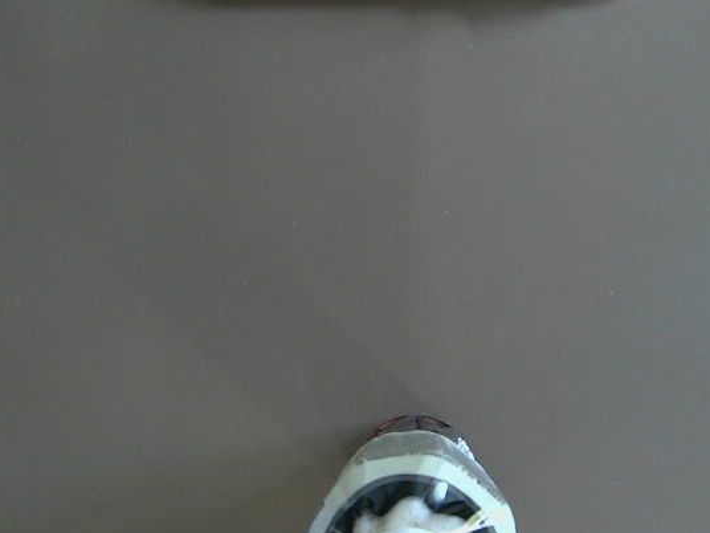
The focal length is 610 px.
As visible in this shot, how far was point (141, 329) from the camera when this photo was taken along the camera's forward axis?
1.221 ft

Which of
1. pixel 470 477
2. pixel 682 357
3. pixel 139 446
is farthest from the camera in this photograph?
pixel 139 446

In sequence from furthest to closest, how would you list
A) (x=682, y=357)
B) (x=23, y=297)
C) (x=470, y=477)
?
1. (x=23, y=297)
2. (x=682, y=357)
3. (x=470, y=477)

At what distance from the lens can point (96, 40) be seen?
411mm

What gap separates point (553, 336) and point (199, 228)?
0.22 m

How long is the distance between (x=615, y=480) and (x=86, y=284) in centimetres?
32.9

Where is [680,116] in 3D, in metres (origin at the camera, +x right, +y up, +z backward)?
(0.192, 0.089, -0.361)

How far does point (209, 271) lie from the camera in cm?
37.4

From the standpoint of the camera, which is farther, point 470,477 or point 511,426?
point 511,426

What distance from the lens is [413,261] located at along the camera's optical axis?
0.36m

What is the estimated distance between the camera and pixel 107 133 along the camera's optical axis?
0.40m

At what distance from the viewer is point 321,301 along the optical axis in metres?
0.36

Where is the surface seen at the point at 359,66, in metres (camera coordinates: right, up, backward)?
(0.003, 0.126, -0.388)

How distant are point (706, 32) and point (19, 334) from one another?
0.46 meters

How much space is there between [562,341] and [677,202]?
0.10 metres

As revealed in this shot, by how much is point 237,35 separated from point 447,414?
0.27 metres

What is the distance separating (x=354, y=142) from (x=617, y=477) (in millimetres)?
243

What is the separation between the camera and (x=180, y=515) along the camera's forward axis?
0.35 meters

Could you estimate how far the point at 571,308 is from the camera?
34.8 cm

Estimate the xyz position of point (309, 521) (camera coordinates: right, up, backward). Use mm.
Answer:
(-26, -143, -342)

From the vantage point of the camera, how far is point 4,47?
41.8 centimetres

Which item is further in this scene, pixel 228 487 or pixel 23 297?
pixel 23 297

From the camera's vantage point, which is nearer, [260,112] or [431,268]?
[431,268]
